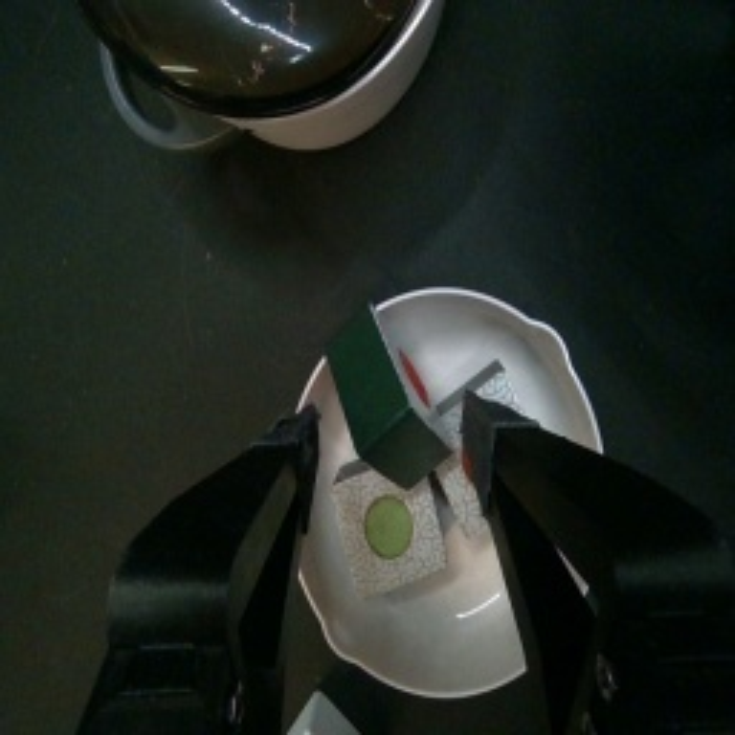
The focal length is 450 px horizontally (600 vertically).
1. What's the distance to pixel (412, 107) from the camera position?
About 6.9 inches
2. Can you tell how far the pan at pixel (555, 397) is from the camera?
About 6.4 inches
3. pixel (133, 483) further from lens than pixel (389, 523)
Yes
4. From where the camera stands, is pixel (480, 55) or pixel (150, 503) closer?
Pixel (480, 55)
